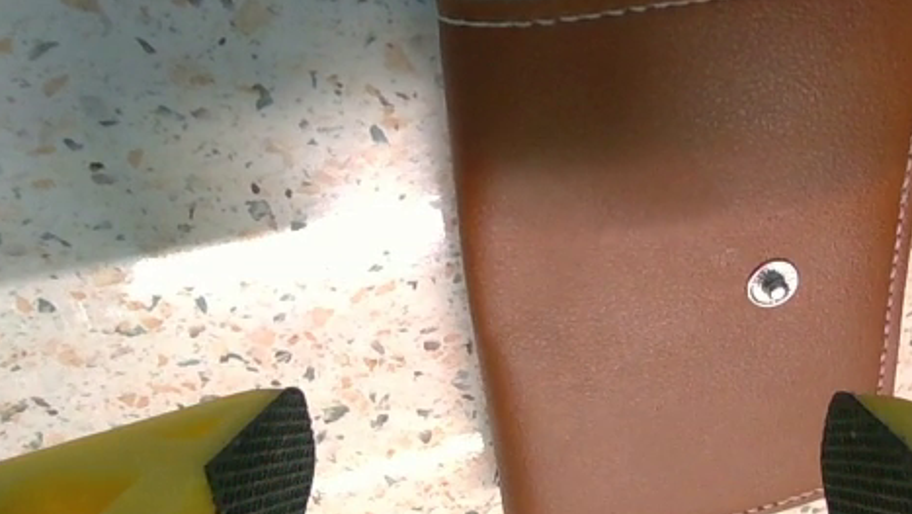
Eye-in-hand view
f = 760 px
Operator: Tell me how much farther the gripper must advance to line up with the brown leather card holder seen at [666, 133].
Robot: 2.9 cm
Operator: Up-down offset from the TCP line to the brown leather card holder seen at [666, 133], per the wrist camera?
A. up by 2.7 cm
B. down by 2.7 cm
Robot: A
